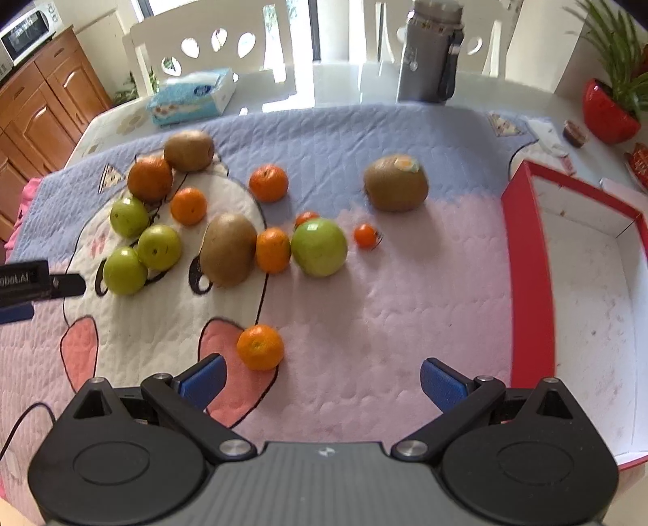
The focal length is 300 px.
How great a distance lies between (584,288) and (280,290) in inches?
13.45

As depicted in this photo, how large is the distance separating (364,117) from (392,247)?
19.0 cm

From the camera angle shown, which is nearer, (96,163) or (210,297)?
(210,297)

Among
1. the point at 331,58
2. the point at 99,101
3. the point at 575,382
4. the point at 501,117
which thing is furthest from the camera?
the point at 331,58

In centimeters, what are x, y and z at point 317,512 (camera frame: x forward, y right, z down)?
(3.9, -0.1, 3.7)

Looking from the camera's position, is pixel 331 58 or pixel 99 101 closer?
pixel 99 101

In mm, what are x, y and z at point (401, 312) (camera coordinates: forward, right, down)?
(258, 67, 23)

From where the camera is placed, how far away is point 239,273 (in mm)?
256

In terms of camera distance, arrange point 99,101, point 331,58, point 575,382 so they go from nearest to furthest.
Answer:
point 575,382 < point 99,101 < point 331,58

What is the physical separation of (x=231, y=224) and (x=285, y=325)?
0.099 metres

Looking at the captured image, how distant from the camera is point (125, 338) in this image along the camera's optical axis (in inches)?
10.10

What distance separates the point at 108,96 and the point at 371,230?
2.002m

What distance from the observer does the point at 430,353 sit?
242 mm

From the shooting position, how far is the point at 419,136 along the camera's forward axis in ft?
1.095

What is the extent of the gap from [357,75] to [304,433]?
54.6 cm

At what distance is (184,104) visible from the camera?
0.383 metres

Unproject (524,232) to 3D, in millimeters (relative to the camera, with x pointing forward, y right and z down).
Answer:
(241, 192, -52)

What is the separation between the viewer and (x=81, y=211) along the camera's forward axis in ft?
1.069

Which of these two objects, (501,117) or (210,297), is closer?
(210,297)

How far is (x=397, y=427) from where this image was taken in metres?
0.221

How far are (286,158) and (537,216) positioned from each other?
0.903ft

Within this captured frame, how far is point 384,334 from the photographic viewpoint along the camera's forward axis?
252 mm

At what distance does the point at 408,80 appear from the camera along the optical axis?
35.1 centimetres
